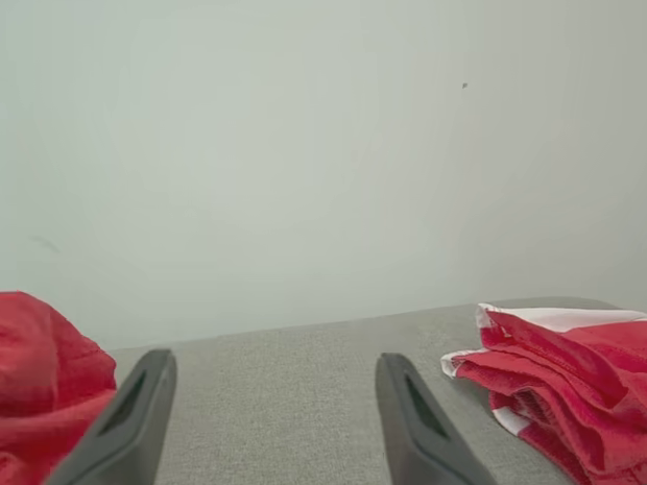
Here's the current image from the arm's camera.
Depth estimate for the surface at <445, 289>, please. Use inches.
around 28.1 in
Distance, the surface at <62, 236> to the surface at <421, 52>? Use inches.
around 19.4 in
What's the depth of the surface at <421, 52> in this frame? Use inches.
around 24.7 in
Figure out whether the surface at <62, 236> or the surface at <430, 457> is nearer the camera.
the surface at <430, 457>
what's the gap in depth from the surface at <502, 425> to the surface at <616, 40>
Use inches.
around 13.1 in
